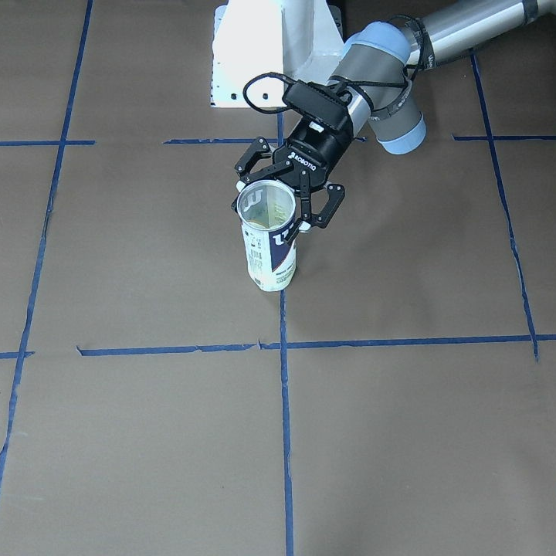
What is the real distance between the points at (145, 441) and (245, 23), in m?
0.755
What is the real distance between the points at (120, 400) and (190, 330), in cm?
14.3
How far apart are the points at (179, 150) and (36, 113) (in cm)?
28.4
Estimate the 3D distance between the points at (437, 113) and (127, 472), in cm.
83.2
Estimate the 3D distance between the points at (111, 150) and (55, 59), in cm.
26.1
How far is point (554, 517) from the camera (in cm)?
74.5
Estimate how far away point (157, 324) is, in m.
0.843
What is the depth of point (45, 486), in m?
0.735
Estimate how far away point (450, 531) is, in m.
0.735
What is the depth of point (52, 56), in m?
1.058
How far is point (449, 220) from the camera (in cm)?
94.2
